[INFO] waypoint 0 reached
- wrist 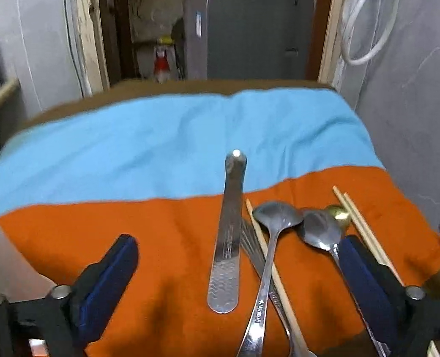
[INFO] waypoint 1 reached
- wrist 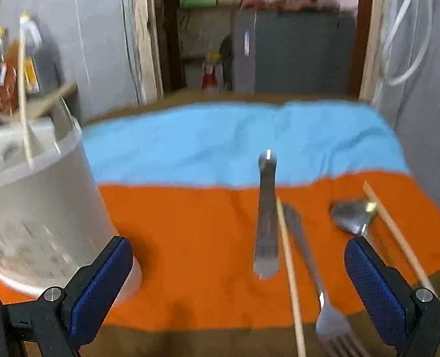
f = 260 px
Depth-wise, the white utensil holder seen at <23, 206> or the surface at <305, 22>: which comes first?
The white utensil holder seen at <23, 206>.

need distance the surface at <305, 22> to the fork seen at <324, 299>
About 107.9 centimeters.

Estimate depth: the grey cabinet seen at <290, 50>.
About 97.3 centimeters.

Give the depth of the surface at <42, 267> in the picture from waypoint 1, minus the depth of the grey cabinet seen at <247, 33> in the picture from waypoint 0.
-79.1 centimeters.

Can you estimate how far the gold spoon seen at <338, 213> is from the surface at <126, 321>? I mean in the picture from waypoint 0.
About 19.0 centimeters.

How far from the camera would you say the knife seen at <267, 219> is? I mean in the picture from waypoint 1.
About 23.9 centimeters.

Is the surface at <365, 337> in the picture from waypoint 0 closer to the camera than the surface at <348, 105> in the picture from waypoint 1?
Yes.

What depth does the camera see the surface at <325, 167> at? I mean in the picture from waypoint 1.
About 29.1 centimeters.

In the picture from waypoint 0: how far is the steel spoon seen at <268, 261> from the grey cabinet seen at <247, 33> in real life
About 99.5 centimeters.

